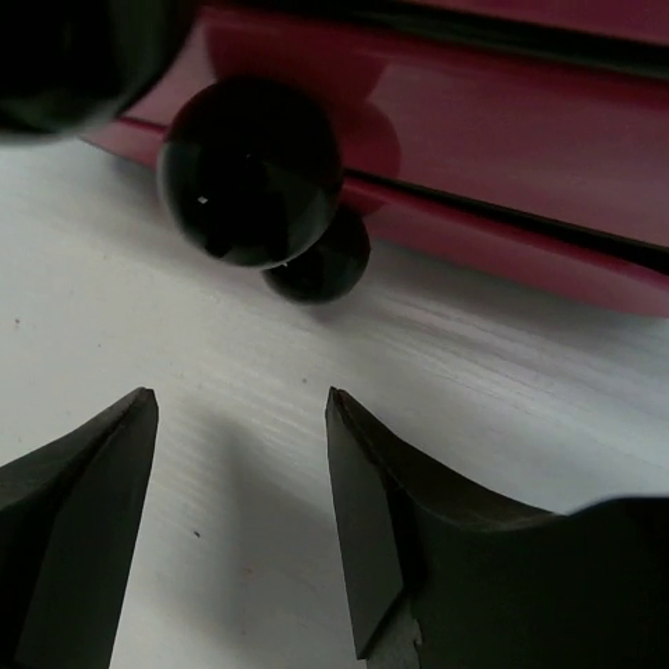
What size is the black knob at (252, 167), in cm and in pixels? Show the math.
Physical size ≈ 3.0 cm
Endpoints: (218, 259), (284, 87)
Size in the image = sqrt((284 - 218)^2 + (259 - 87)^2) = 184 px
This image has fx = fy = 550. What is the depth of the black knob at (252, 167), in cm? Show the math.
Depth = focal length * physical size / size in the image = 550 * 3.0 / 184 = 9.0 cm
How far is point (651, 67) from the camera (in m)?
0.065
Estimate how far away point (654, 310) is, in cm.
13.1
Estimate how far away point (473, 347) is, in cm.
16.9
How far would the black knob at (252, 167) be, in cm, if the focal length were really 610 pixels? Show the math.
Depth = focal length * physical size / size in the image = 610 * 3.0 / 184 = 9.9 cm
